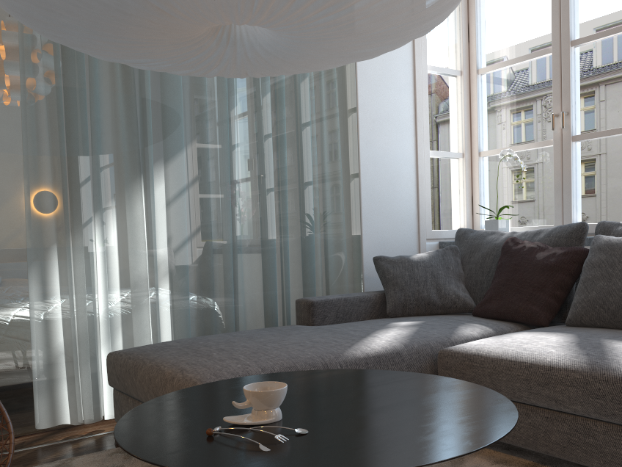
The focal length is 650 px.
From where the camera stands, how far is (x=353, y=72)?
3.79 meters

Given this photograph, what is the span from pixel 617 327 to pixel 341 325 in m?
1.19

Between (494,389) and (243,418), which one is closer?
(243,418)

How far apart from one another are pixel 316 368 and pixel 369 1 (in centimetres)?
117

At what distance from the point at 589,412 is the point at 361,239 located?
2005 mm

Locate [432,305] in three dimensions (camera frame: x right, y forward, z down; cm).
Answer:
(61, 323, 36)

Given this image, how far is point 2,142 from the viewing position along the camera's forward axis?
2.75 meters

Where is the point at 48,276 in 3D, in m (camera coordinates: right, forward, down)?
(-1.13, 2.83, 0.19)

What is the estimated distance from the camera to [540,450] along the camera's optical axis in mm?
2095

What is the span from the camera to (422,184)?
13.3 ft

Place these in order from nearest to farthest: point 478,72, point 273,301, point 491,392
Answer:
1. point 491,392
2. point 273,301
3. point 478,72

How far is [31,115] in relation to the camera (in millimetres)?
2820

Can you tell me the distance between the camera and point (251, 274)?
3.37 metres

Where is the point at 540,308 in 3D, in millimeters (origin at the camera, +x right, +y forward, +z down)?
(1012, 2811, 331)

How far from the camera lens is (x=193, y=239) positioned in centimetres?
320

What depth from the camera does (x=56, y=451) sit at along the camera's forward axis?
8.82 ft

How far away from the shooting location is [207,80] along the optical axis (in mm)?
3278

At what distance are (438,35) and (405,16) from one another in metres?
30.6

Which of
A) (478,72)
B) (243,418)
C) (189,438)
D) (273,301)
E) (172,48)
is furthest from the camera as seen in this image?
(478,72)

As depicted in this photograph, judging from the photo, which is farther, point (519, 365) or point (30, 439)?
point (30, 439)

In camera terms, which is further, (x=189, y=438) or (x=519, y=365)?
(x=519, y=365)

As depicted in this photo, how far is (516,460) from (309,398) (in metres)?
1.18

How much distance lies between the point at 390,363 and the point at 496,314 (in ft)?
2.68
